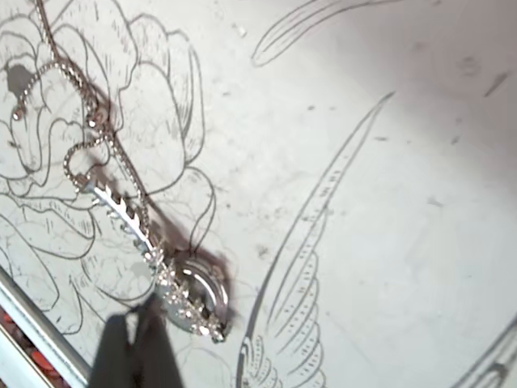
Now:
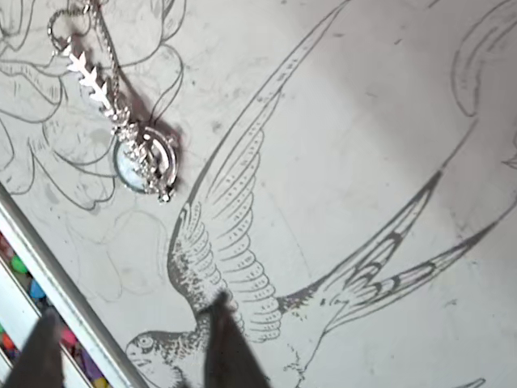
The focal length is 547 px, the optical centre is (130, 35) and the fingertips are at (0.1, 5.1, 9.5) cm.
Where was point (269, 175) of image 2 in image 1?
[332, 302]
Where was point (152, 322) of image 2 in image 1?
out of view
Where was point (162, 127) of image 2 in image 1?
[204, 256]
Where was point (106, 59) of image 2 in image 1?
[132, 188]
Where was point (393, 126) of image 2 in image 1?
[470, 238]
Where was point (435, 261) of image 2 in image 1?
out of view
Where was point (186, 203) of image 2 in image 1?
[245, 338]
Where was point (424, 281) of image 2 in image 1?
out of view
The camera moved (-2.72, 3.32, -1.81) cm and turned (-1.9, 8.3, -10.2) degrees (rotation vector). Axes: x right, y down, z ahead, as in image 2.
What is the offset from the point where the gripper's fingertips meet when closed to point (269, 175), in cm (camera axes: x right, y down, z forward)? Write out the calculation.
Same point in image 1: (332, 302)
Lens distortion: small
Without the rotation = (332, 302) rotated by (1.9, -8.3, 10.2) degrees = (198, 294)
Disparity in y = 294 − 175 = 119 px
Pixels from centre = 294 − 35 = 259 px
Depth = (focal length × move down − pixels from centre × move ahead) ÷ disparity = (547 × 3.32 − 259 × (-1.81)) ÷ 119 = (1816.04 − (-468.79)) ÷ 119 = 2284.83 ÷ 119 = 19.2 cm
Right of the camera ≈ 4.9 cm
Down from the camera ≈ 4.6 cm
From the fingertips = (right, down, depth) − fingertips = (4.9, 4.6, 19.2) − (0.1, 5.1, 9.5) = (4.8, -0.5, 9.7) cm
Between the fingers? no
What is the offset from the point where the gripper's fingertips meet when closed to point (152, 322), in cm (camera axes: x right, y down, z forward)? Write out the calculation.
Same point in image 1: out of view, so can't triangulate
Estimated depth ≈ 22.6 cm
Right of the camera ≈ 0.9 cm
Down from the camera ≈ 11.1 cm
From the fingertips = (right, down, depth) − fingertips = (0.9, 11.1, 22.6) − (0.1, 5.1, 9.5) = (0.8, 6.0, 13.1) cm
Between the fingers? no
